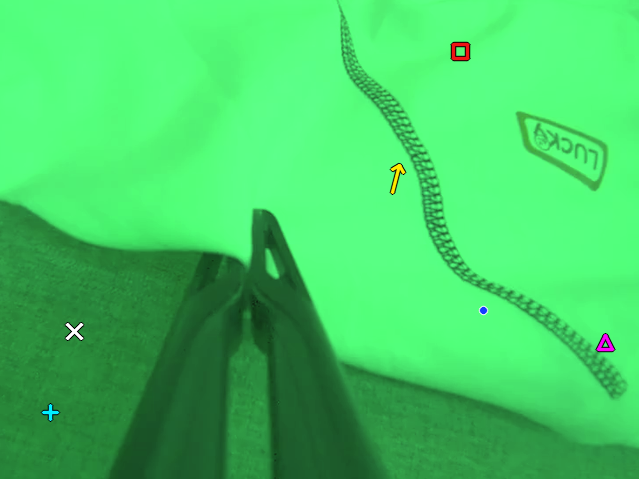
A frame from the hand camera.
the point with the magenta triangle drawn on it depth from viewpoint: 17 centimeters
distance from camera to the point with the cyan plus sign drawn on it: 10 centimeters
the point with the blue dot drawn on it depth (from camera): 15 centimeters
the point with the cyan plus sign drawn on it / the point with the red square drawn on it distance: 20 centimeters
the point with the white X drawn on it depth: 11 centimeters
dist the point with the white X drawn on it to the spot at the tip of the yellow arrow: 12 centimeters
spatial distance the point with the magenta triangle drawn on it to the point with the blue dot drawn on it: 5 centimeters
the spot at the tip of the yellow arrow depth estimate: 16 centimeters
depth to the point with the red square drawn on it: 19 centimeters
